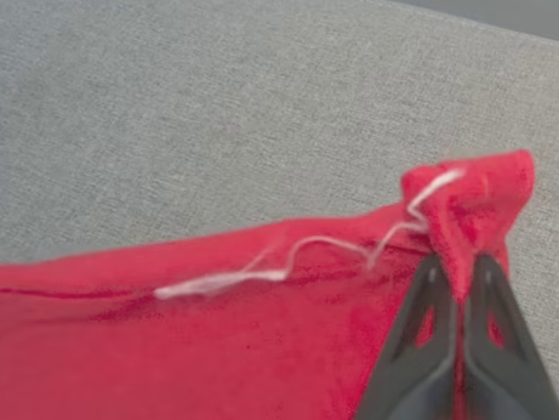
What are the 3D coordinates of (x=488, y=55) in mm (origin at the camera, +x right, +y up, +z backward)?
(112, 85, -308)

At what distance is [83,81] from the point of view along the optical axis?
1.218ft

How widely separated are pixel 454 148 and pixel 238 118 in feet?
0.381

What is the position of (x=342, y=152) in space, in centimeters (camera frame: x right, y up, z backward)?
(3.2, 2.9, -30.3)

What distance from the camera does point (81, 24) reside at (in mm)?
395

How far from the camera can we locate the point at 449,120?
0.294 meters

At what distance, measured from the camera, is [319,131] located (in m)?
0.312

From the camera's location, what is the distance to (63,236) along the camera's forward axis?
1.083 feet

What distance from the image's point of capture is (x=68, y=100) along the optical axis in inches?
14.49

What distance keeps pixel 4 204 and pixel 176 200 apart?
0.310ft

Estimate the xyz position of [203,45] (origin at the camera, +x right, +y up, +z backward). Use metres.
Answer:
(-0.042, 0.094, -0.361)

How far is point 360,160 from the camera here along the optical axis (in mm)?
297

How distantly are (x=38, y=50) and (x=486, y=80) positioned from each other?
0.264m

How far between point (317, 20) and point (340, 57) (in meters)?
0.034

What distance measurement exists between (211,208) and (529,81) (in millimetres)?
176

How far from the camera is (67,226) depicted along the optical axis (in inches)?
13.05

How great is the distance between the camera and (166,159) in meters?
0.331
